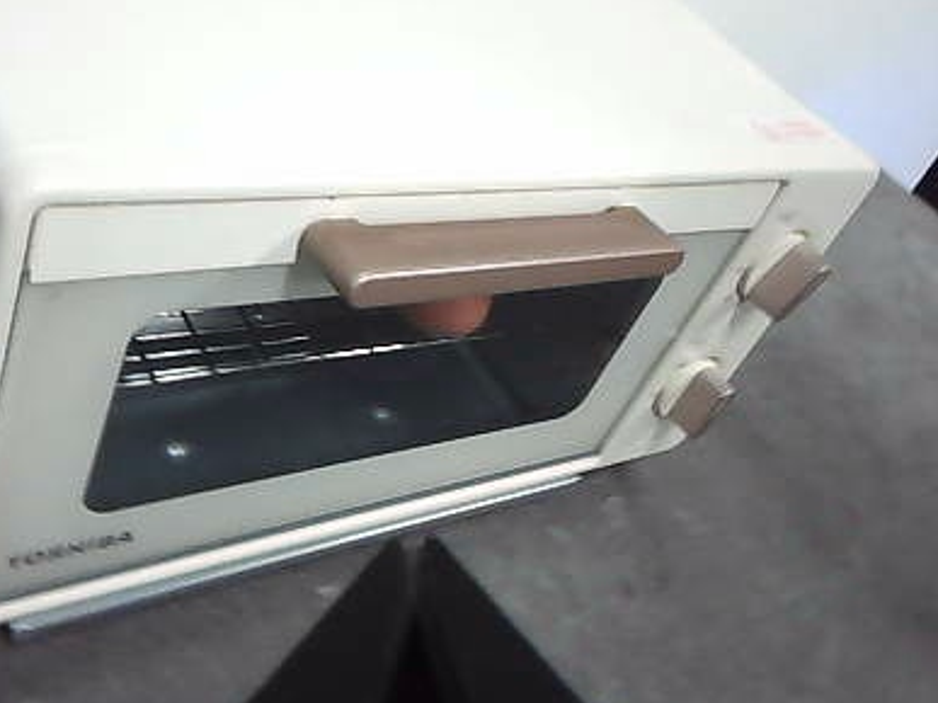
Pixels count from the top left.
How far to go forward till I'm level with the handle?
18.3 centimetres
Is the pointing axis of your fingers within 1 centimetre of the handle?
No
